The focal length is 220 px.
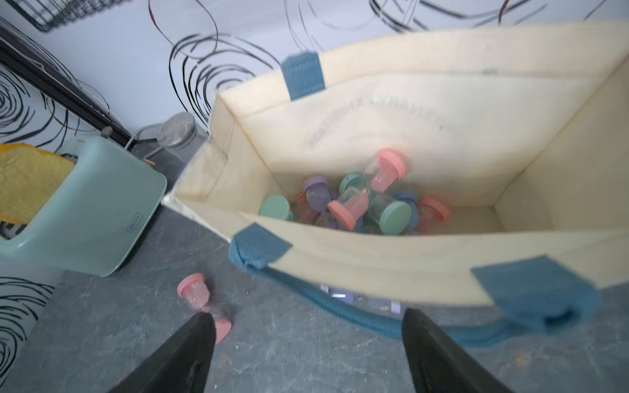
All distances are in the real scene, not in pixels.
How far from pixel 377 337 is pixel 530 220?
22.0 cm

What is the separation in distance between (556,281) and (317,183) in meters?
0.253

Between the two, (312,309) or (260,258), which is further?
(312,309)

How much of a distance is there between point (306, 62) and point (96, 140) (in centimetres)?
43.4

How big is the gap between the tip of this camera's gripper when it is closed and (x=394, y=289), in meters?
0.068

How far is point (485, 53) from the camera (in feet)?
0.554

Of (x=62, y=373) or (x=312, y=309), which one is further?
(x=62, y=373)

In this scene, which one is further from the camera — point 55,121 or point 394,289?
point 55,121

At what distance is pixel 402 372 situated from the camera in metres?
0.267

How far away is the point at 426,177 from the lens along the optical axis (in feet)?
0.935

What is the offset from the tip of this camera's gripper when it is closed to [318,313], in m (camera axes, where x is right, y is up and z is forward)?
(0.014, -0.110, 0.226)

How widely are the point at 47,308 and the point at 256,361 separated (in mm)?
513

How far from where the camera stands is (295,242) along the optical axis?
179mm

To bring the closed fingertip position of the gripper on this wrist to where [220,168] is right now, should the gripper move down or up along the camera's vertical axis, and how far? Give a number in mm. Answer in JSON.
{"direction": "up", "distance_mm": 75}

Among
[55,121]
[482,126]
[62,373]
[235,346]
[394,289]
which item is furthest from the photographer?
[55,121]

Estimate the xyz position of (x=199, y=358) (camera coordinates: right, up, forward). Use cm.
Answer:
(-4.1, -5.7, 8.3)

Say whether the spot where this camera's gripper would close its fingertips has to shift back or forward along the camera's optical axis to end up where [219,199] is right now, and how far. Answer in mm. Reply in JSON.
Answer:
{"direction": "forward", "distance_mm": 123}

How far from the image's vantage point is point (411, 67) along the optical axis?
19.8 cm

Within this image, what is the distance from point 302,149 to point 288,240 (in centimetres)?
13.8

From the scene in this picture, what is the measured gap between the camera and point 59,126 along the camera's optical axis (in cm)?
55.7

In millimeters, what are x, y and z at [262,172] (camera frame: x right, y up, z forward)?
(-65, 30, 310)

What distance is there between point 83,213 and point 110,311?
187 millimetres

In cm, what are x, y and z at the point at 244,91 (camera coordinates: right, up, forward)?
(-6.4, 9.8, 22.2)

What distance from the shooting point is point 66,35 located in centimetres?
46.9

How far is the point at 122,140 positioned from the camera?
682mm

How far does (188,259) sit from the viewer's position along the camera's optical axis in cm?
42.8

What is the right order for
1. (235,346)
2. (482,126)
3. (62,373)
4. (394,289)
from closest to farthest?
(394,289) → (482,126) → (235,346) → (62,373)
